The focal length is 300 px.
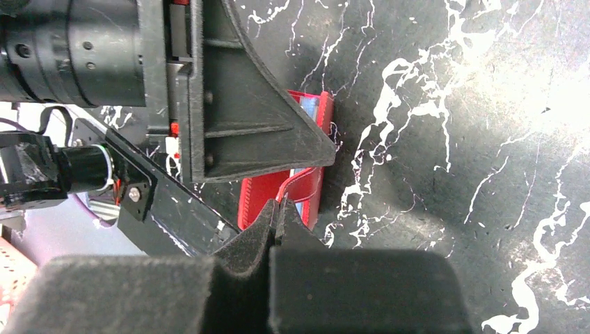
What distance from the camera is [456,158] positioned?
214mm

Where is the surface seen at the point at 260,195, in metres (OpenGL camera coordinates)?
(-0.027, -0.020, -0.230)

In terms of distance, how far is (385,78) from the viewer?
0.23 meters

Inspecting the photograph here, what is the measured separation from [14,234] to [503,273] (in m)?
0.87

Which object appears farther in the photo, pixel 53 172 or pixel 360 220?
pixel 53 172

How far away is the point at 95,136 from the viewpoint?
17.18 inches

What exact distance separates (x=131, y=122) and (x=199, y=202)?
15.3cm

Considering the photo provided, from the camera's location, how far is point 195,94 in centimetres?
12.7

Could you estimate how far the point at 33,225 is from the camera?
0.59 meters

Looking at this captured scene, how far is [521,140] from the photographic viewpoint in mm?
194

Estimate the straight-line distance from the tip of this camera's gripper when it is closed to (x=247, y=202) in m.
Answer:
0.08

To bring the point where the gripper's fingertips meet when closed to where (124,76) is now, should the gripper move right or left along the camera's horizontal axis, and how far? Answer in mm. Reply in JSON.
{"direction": "left", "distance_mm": 77}

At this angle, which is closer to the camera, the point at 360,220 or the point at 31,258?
the point at 360,220

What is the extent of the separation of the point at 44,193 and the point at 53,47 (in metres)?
0.27

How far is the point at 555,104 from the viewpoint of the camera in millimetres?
184

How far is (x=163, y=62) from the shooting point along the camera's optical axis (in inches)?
5.43

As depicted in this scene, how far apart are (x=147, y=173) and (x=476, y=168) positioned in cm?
36.6

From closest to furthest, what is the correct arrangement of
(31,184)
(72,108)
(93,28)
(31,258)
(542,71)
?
1. (93,28)
2. (542,71)
3. (31,184)
4. (72,108)
5. (31,258)

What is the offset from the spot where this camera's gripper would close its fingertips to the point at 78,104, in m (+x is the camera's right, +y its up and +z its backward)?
(-0.107, 0.053, -0.009)

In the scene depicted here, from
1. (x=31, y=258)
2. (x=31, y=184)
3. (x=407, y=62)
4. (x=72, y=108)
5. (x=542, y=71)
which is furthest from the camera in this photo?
(x=31, y=258)

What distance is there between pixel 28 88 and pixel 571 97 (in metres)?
0.30

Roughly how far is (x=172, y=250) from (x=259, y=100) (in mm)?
302

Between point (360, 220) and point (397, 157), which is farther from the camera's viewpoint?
point (360, 220)

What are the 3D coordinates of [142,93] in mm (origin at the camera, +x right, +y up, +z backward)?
(-80, 40, -157)

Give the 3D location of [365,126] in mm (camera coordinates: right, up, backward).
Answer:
(57, 35, -244)

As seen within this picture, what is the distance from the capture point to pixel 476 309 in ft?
0.71

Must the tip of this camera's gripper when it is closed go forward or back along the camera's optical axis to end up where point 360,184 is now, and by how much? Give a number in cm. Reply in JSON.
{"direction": "forward", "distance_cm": 10.2}
